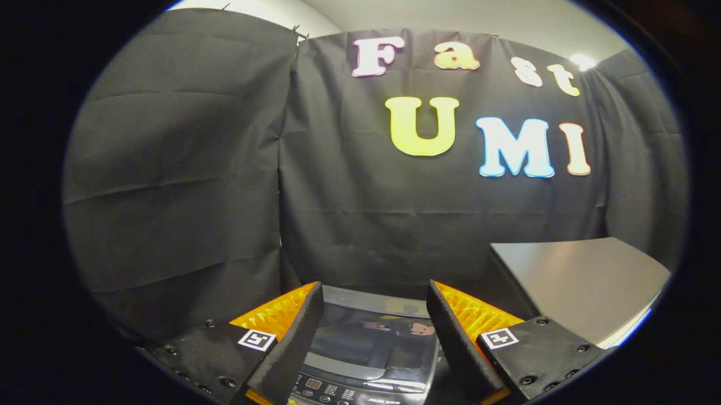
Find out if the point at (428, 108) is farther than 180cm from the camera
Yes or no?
no
